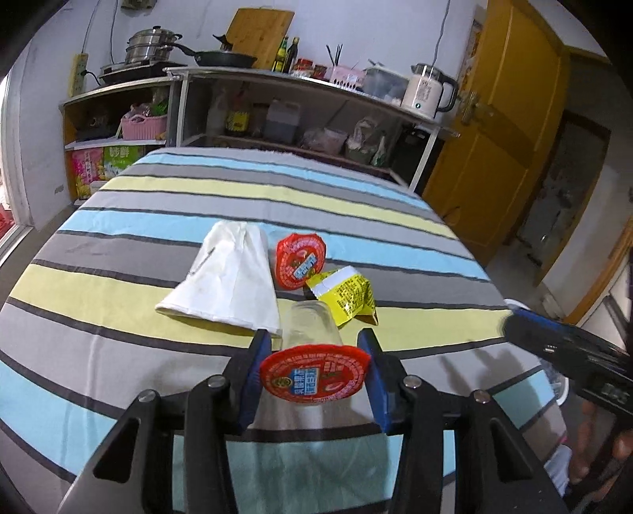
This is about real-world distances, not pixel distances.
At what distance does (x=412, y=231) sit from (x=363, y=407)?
0.909 feet

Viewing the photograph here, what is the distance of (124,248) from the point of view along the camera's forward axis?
6.68 inches

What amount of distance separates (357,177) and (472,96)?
887mm

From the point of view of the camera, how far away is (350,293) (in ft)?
0.542

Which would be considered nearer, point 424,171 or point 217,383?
point 217,383

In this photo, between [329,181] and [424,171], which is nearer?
[329,181]

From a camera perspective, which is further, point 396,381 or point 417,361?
point 417,361

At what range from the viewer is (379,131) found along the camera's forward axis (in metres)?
1.042

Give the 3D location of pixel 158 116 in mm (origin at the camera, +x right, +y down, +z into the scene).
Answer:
(-592, -596, 648)

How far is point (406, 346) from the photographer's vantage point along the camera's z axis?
0.173 m

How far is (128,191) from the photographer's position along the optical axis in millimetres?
239

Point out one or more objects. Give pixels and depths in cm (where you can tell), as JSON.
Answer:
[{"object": "striped tablecloth", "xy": [119, 222], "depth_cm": 19.2}, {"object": "yellow door", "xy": [503, 131]}, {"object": "white paper bag", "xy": [228, 285], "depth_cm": 14.4}, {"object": "red foil lid", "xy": [315, 376], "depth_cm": 9.4}, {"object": "yellow snack wrapper", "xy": [346, 295], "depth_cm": 16.5}, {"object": "kettle", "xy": [429, 93], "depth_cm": 66.2}]

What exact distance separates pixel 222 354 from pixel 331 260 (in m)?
0.136

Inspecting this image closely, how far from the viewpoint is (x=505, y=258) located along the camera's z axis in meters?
1.884

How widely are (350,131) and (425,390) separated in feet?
4.479

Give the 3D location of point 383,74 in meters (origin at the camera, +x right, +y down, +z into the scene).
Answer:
(0.313, -0.876, 0.786)

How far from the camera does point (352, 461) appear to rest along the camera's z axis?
100 millimetres

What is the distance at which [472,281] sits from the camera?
280 mm
